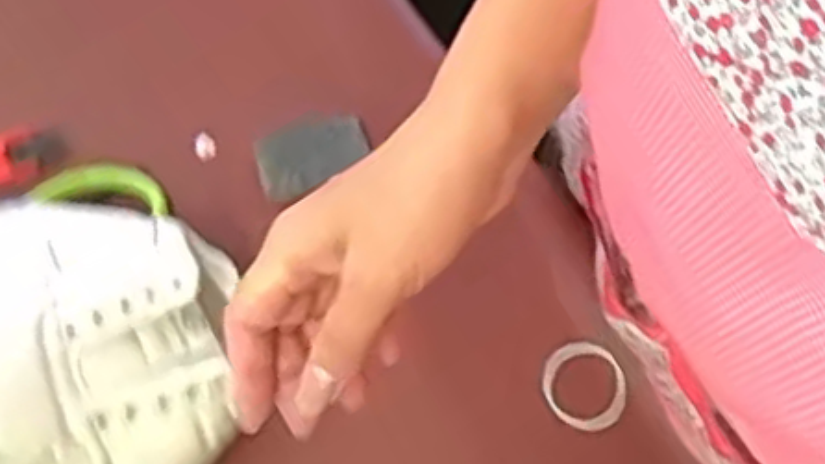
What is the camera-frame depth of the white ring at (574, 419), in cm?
63.2
